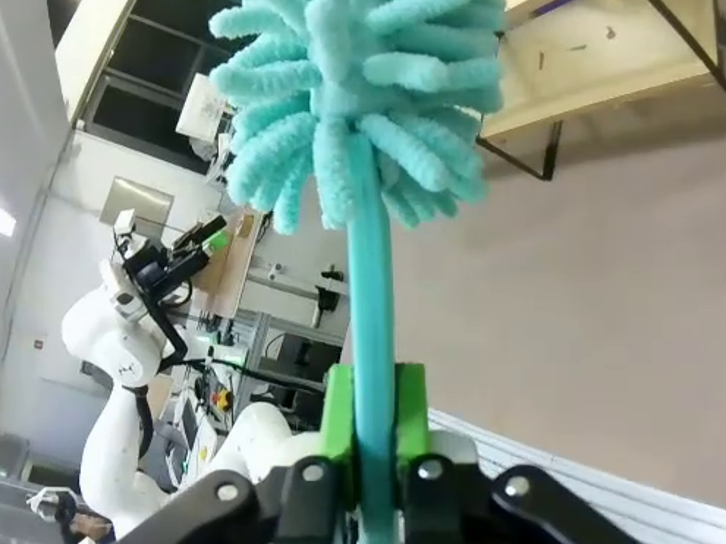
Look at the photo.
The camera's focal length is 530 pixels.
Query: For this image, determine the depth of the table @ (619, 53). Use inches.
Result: Maybe 21.8 inches.
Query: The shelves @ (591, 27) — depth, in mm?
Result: Approximately 605 millimetres.
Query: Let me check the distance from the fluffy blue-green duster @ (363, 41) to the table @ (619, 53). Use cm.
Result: Somewhere around 58.0 centimetres.
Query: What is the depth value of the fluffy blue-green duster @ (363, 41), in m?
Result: Approximately 0.111 metres.
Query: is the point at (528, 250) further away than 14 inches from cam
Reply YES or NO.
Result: YES
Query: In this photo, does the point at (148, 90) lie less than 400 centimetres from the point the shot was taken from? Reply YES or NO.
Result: NO
